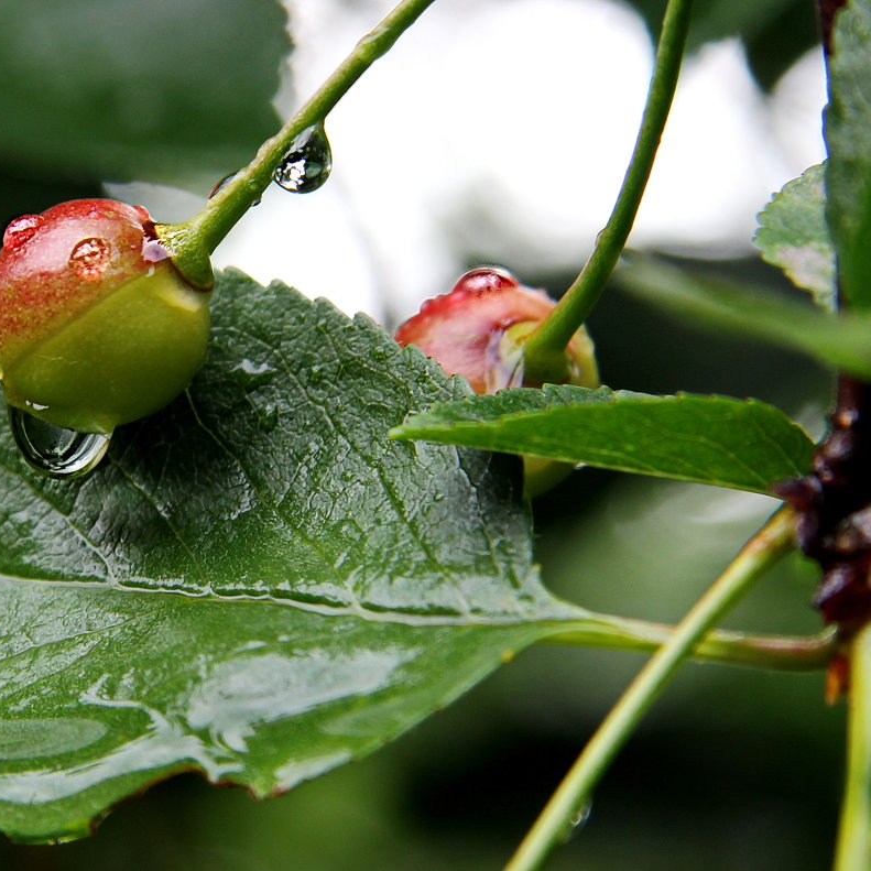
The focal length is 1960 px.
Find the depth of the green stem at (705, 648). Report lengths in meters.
around 0.084 meters
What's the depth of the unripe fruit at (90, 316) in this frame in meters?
around 0.090 meters
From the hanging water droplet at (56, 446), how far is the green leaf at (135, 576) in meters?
around 0.009 meters
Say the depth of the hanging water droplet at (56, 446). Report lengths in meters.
around 0.098 meters
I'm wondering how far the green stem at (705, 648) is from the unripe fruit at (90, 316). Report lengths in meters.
around 0.031 meters
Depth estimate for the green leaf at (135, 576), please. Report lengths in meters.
around 0.094 meters
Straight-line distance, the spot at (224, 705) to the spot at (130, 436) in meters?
around 0.017 meters
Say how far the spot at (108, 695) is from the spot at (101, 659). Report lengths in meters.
around 0.003 meters
